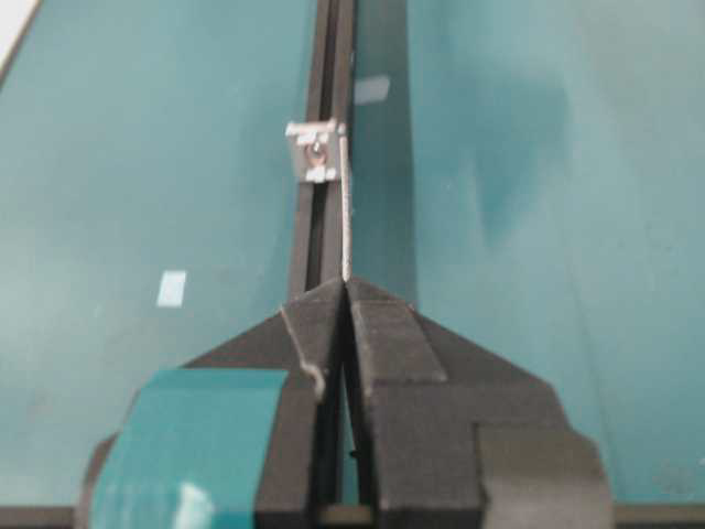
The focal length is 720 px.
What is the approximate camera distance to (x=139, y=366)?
0.288 meters

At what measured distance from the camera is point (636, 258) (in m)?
0.302

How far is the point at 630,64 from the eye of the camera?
15.07 inches

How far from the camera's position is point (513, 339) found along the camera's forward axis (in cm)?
28.2

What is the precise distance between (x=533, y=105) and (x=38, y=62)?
0.953ft

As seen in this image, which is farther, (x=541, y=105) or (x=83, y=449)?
(x=541, y=105)

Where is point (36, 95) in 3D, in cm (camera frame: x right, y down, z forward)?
(-17.7, -10.3, 40.8)

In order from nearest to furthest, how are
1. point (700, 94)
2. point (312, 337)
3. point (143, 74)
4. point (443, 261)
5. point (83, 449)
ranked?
point (312, 337)
point (83, 449)
point (443, 261)
point (700, 94)
point (143, 74)

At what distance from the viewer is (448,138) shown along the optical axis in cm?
35.8

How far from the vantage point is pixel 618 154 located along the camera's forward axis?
1.119ft

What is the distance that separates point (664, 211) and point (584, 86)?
0.093 m

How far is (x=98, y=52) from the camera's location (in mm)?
430

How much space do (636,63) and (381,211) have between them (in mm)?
170

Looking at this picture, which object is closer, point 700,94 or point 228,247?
point 228,247

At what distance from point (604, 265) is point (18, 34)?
37.7cm

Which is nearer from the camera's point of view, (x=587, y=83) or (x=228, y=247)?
(x=228, y=247)

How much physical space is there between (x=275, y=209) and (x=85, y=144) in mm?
119

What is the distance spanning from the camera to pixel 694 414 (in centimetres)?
25.6

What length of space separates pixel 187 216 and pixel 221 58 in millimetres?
125

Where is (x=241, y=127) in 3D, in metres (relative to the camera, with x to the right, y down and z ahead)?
(-0.056, -0.077, 0.375)

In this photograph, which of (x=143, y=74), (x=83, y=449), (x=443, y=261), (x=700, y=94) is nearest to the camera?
(x=83, y=449)

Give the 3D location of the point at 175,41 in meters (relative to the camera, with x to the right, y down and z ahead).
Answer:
(-0.104, -0.141, 0.431)

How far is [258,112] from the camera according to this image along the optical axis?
1.254 feet
